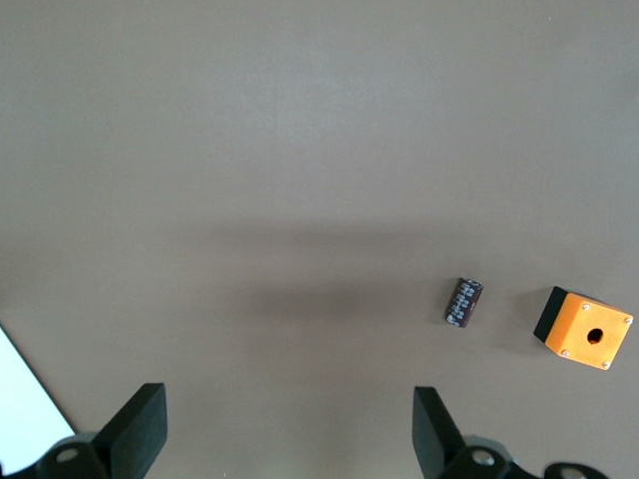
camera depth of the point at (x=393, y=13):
0.500 meters.
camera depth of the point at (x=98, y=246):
0.557 meters.
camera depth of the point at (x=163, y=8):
0.498 meters.
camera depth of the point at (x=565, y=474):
0.096 meters.
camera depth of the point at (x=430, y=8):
0.499 meters.
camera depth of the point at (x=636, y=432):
0.617 meters.
